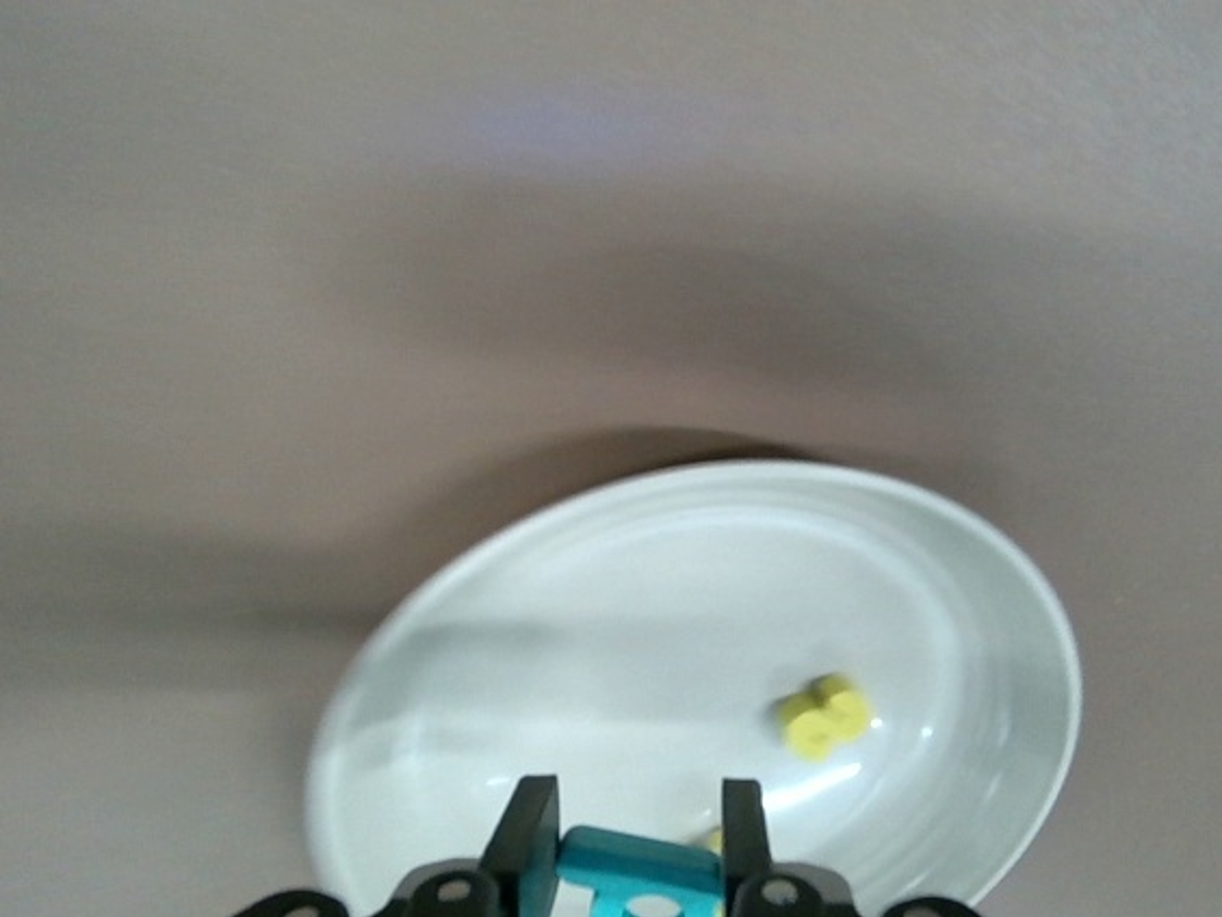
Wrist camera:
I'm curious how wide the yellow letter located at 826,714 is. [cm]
Probably around 2.5 centimetres.
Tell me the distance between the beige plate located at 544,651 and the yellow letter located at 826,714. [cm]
Roughly 7.9 centimetres in a straight line.
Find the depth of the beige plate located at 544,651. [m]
The camera is 0.211 metres from the beige plate located at 544,651.
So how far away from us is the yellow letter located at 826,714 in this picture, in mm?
It's about 231 millimetres away.
